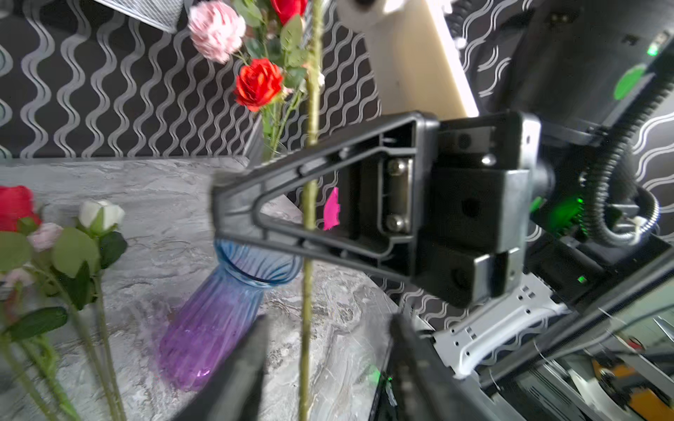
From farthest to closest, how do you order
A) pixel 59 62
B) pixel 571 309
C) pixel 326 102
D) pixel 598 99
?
1. pixel 326 102
2. pixel 59 62
3. pixel 571 309
4. pixel 598 99

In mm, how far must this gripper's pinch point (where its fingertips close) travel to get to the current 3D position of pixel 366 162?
66

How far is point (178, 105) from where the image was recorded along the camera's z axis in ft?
1.978

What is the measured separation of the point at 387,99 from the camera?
0.124m

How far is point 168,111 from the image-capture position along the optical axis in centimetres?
58.9

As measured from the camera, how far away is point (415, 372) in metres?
0.065

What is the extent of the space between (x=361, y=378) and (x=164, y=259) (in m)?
0.427

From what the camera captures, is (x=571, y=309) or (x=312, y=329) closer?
(x=571, y=309)

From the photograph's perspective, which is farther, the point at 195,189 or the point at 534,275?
the point at 195,189

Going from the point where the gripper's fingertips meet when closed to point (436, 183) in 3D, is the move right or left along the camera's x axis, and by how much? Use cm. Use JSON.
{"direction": "right", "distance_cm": 4.4}

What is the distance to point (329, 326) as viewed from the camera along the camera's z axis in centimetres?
51.4

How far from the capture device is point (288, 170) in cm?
8.1

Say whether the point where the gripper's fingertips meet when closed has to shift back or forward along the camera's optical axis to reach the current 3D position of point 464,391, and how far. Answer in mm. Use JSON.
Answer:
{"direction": "back", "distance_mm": 30}

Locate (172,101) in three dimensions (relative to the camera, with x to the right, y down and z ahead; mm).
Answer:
(-395, -219, 583)

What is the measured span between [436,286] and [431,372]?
0.032m

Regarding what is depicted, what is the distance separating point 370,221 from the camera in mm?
101

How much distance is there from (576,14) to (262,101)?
0.352m

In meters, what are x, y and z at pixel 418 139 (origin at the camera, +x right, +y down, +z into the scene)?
(0.032, -0.020, 0.089)

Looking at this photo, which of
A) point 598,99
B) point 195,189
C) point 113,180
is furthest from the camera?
point 195,189

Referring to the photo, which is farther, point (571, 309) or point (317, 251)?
point (571, 309)

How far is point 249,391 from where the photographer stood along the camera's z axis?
0.071m

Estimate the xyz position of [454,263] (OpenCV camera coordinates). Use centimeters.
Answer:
(4.5, 2.3, 8.6)

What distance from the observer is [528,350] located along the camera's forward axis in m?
0.616

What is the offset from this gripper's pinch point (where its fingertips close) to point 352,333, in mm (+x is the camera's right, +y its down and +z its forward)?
(49, 239, 442)

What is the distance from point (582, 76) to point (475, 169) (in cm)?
8.7

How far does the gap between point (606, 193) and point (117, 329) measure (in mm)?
511
